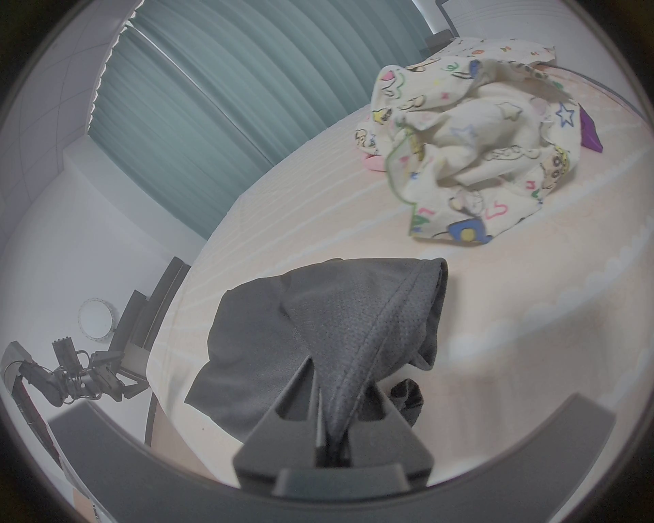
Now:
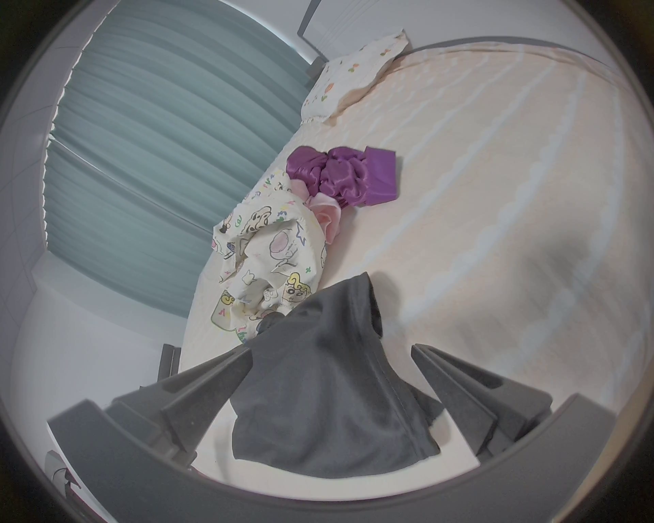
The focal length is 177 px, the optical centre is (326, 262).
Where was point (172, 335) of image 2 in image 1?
[185, 251]
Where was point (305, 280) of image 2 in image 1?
[570, 159]
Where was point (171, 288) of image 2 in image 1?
[203, 204]
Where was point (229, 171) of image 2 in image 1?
[312, 102]
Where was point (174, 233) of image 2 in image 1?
[228, 148]
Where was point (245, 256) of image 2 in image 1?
[475, 95]
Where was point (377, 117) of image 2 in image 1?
out of view
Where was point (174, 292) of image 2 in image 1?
[204, 210]
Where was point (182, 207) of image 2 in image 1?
[247, 122]
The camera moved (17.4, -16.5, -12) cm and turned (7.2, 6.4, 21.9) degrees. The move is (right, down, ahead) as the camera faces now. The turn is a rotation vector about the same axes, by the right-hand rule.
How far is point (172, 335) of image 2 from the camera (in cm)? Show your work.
Same point in image 1: (185, 251)
Lens distortion: too large to triangulate
Estimated depth: about 187.5 cm
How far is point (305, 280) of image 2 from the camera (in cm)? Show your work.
Same point in image 1: (570, 159)
Lens distortion: too large to triangulate
Estimated depth: about 20.2 cm
